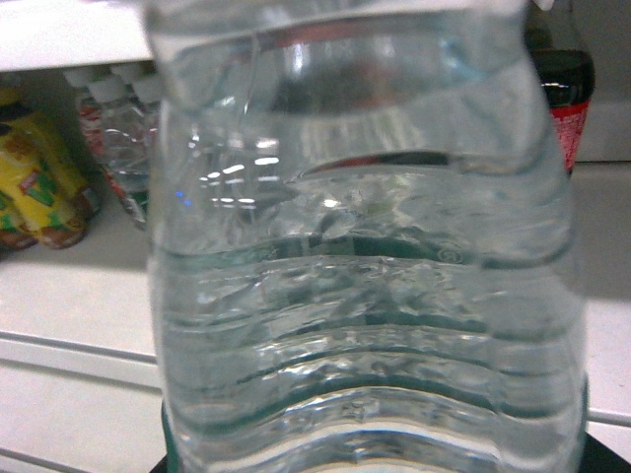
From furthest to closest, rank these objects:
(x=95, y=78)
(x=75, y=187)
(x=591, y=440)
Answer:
1. (x=75, y=187)
2. (x=95, y=78)
3. (x=591, y=440)

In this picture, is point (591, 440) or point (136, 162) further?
point (136, 162)

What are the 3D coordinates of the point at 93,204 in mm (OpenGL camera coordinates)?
(-362, 65, -618)

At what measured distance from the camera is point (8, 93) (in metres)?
0.508

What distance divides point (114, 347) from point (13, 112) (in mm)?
344

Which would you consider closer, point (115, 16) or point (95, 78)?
point (115, 16)

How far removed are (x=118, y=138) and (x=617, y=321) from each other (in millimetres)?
496

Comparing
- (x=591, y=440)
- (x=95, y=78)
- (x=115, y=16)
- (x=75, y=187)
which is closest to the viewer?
(x=591, y=440)

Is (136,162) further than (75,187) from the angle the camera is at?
No

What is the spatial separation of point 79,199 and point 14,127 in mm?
127

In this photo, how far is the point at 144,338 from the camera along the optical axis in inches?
16.22

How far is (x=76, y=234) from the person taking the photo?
0.568 meters

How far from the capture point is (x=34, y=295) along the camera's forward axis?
0.499m

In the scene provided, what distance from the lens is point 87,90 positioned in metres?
0.463

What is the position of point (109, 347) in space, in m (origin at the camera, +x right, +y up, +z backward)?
(-0.222, -0.106, -0.410)

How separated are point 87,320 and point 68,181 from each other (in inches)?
9.43

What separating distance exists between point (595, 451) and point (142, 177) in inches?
17.03

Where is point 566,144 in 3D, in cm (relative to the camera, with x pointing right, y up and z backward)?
(18.3, 7.7, -29.7)

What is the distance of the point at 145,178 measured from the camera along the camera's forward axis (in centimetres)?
41.6

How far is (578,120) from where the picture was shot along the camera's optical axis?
0.300 m

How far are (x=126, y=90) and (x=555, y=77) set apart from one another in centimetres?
37.8

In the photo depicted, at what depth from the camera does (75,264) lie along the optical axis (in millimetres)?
536

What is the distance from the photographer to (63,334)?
43.5 centimetres
